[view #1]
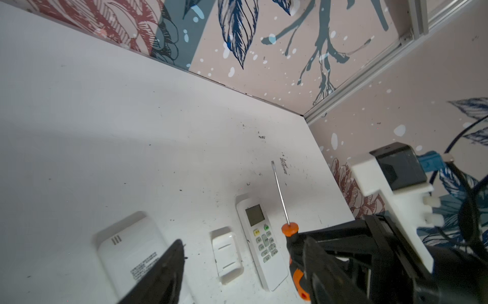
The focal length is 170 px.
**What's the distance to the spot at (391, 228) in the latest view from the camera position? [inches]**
6.9

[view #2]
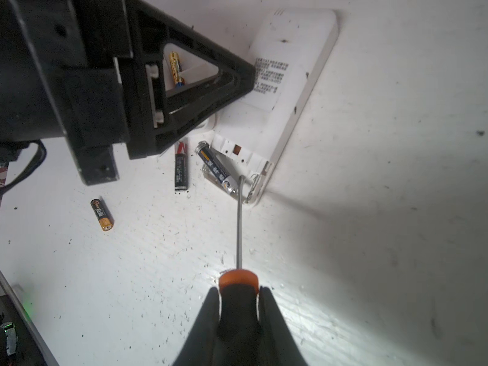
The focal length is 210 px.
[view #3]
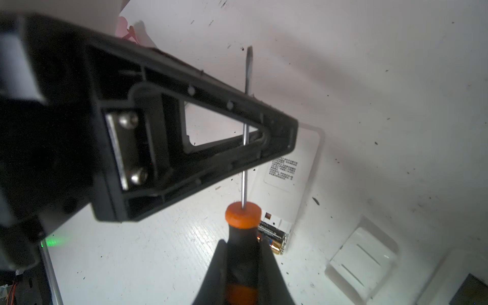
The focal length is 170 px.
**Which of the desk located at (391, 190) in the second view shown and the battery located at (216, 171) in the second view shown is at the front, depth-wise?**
desk

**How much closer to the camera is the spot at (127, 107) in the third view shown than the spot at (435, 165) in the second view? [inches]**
1.7

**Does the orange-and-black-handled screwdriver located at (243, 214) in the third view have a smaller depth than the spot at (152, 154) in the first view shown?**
yes

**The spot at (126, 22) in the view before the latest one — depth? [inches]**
2.9

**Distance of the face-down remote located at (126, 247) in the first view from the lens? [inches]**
6.8

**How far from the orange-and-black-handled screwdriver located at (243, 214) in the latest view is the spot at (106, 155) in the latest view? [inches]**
2.4

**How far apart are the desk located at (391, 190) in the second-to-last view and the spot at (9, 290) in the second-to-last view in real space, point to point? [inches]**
23.9

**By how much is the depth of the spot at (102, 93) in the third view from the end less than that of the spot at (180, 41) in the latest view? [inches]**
1.9

